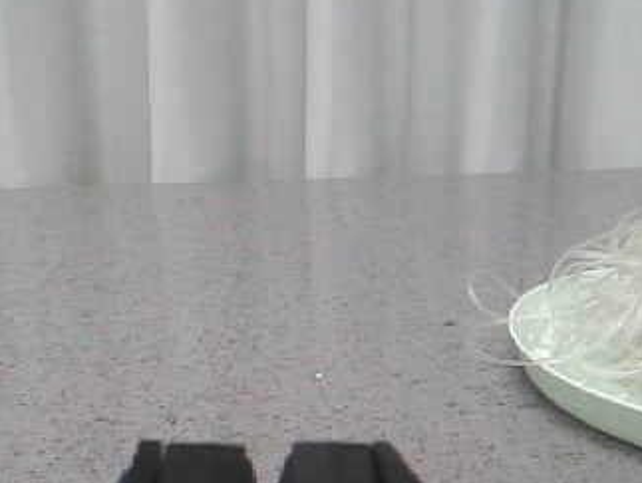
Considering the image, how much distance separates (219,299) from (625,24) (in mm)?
450

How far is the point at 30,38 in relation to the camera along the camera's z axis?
766 millimetres

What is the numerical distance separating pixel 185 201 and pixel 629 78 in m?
0.37

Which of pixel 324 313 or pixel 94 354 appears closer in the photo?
pixel 94 354

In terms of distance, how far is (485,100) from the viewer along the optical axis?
2.617ft

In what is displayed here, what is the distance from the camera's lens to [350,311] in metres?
0.50

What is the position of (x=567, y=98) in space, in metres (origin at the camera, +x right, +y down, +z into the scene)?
(0.204, -0.118, 0.831)

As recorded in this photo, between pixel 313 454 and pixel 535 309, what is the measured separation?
0.34 meters

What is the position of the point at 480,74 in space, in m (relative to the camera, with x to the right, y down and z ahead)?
(0.126, -0.133, 0.794)

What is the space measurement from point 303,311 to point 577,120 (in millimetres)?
419

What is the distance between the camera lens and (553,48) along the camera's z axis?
0.82 meters

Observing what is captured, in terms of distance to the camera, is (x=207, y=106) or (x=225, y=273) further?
(x=207, y=106)

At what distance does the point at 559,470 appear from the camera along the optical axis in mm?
340

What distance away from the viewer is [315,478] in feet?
0.35

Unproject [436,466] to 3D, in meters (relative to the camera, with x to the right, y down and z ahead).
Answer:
(0.041, 0.079, 0.343)

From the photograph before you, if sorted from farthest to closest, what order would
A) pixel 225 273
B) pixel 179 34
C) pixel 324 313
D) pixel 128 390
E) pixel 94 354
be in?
pixel 179 34
pixel 225 273
pixel 324 313
pixel 94 354
pixel 128 390

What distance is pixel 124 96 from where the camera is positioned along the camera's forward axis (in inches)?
31.12

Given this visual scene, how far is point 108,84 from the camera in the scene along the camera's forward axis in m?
0.79

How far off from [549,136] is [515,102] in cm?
5.4

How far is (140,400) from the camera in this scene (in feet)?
1.31

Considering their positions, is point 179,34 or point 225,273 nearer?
point 225,273

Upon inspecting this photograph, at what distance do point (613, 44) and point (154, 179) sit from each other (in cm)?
38.4

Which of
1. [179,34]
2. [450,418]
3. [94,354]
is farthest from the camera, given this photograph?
[179,34]
